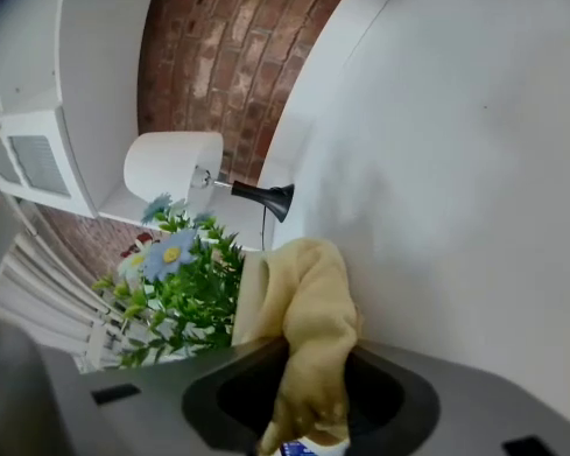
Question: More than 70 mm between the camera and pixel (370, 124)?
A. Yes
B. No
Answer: A

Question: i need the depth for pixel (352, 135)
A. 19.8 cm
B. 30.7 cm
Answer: A

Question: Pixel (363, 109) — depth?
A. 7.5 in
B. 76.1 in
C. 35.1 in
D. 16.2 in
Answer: A

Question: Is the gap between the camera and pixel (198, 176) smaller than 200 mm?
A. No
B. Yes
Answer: A

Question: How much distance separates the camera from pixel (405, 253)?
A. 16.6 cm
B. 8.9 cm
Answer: B

